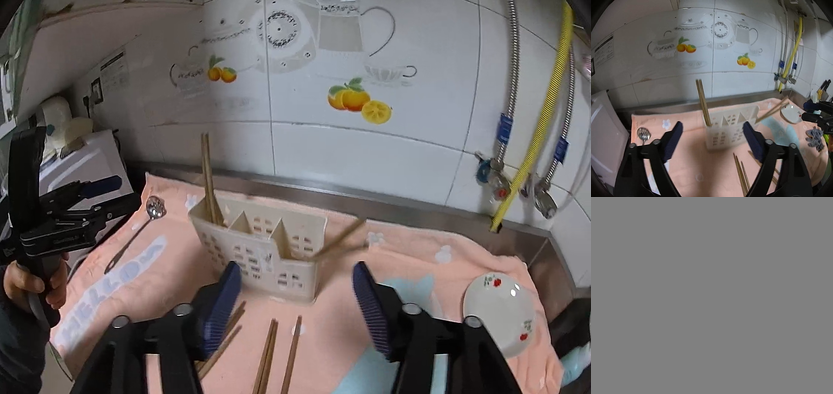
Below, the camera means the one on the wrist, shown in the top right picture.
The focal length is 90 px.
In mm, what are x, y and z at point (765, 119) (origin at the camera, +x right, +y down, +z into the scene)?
(284, 115, 440)

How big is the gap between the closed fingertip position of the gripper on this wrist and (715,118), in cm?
15.6

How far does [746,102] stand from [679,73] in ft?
1.065

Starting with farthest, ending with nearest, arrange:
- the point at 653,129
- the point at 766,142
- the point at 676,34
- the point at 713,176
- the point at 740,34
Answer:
the point at 653,129 > the point at 740,34 > the point at 676,34 > the point at 713,176 > the point at 766,142

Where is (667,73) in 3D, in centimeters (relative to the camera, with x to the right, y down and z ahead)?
(-16.1, -8.7, 29.6)

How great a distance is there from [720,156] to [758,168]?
14.7 cm

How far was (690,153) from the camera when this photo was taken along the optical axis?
0.282 m

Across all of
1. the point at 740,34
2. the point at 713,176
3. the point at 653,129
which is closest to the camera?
the point at 713,176

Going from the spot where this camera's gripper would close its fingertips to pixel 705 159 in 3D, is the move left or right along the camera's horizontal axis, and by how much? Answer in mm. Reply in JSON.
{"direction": "left", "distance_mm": 24}

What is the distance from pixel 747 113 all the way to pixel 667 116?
31.2cm

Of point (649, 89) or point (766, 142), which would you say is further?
point (649, 89)

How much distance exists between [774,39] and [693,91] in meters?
0.474

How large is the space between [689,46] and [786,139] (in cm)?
56.6

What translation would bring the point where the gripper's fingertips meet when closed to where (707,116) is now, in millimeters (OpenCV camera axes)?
(-16, 17, 122)

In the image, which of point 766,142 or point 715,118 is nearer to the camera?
point 766,142

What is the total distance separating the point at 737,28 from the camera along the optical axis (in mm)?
270

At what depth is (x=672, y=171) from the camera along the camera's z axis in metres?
0.212

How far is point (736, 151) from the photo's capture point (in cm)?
29.8

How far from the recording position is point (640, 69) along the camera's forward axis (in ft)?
0.823

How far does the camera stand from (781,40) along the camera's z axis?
0.330 meters

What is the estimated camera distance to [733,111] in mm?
297

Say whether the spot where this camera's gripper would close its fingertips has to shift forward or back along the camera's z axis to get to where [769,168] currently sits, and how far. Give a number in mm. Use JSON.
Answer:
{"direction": "back", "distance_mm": 88}

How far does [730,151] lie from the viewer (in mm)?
297

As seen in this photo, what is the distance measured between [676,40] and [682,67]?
9.9cm

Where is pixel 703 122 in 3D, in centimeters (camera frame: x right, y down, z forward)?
(-4.2, 10.2, 38.1)

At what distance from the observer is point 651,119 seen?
1.055 ft

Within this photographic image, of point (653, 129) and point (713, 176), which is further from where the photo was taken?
point (653, 129)
